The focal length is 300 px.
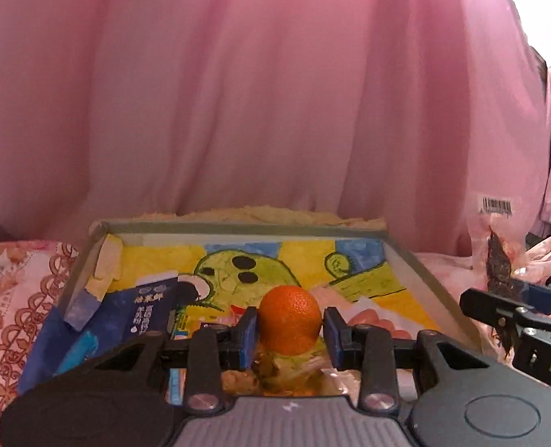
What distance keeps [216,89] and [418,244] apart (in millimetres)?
394

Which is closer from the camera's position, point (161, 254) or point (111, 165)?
point (161, 254)

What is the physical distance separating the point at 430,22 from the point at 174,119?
0.395 metres

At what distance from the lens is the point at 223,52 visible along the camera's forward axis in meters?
0.319

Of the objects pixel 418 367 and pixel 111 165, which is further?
pixel 111 165

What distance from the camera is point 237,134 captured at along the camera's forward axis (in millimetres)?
385

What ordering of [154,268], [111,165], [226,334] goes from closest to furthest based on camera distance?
[226,334] < [154,268] < [111,165]

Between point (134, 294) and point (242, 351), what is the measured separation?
18.8 centimetres

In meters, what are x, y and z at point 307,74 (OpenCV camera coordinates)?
(0.039, -0.191, 0.348)

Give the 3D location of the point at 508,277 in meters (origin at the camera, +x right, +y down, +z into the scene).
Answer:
(0.158, 0.034, 0.157)

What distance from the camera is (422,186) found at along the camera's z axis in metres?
0.443

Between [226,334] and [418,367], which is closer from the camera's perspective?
[418,367]

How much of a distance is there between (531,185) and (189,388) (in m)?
0.454

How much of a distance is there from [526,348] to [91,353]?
0.778 feet

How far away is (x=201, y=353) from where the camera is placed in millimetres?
81

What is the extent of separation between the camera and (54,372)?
0.436ft

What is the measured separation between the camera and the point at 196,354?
0.265 feet

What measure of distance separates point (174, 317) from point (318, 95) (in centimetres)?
31.2

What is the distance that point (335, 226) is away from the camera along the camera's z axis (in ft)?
1.205

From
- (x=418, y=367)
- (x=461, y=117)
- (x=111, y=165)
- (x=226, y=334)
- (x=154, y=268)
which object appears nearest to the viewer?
(x=418, y=367)

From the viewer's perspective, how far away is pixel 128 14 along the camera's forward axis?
0.921 feet

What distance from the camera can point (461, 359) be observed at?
72mm

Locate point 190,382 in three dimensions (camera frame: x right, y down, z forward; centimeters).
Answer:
(-2.2, 4.0, 6.7)
